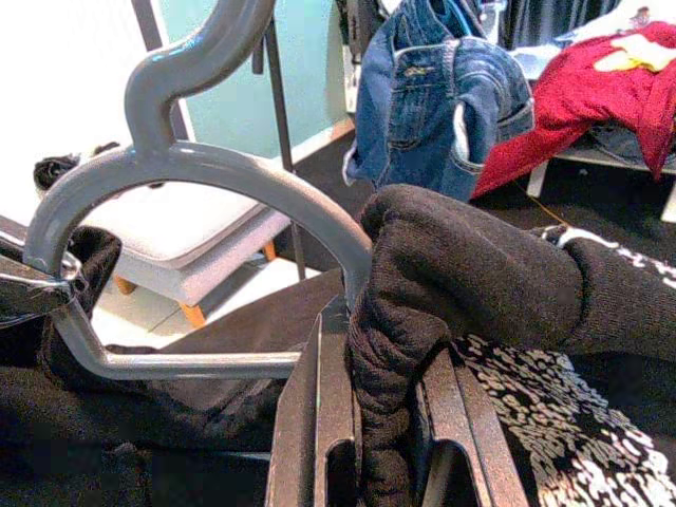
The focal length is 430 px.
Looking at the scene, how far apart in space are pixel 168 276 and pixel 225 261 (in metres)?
0.133

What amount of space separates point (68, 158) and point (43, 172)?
63 millimetres

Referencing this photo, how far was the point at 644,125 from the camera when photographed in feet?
3.417

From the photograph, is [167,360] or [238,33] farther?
[167,360]

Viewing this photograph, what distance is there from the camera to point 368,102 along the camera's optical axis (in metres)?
0.607

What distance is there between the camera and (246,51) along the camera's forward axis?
9.1 cm

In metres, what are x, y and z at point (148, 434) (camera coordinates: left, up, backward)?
(0.067, -0.066, -0.152)

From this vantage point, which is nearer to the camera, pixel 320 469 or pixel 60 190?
pixel 320 469

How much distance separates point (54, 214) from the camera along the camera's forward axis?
4.22 inches

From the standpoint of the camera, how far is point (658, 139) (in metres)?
1.036

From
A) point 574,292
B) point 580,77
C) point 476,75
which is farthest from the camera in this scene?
point 580,77

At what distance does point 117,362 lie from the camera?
0.396 ft

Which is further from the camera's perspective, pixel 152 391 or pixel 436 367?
pixel 152 391

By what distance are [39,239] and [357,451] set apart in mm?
96

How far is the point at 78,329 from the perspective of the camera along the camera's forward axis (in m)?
0.129

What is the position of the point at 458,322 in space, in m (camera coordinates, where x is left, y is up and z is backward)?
(-0.023, -0.014, -0.081)

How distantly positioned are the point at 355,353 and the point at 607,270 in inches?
2.13

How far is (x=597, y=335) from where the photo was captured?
92 millimetres

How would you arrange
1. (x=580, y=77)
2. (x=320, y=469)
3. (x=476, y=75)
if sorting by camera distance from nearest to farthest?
(x=320, y=469) → (x=476, y=75) → (x=580, y=77)

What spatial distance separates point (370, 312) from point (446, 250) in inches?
0.69

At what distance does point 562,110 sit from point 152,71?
1.250 m

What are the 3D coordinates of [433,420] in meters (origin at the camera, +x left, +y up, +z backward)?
(-0.015, -0.027, -0.067)

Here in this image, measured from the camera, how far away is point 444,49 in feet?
1.624
